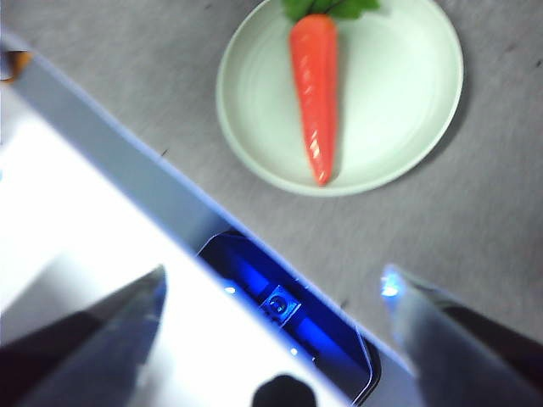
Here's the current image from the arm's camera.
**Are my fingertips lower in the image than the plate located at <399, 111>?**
Yes.

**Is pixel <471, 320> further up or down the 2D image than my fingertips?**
Pixel <471, 320> is further down in the 2D image.

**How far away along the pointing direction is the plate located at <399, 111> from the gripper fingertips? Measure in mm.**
The plate located at <399, 111> is 210 mm ahead.

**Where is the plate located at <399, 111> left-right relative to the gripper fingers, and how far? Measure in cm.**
Maybe 10.1 cm right.

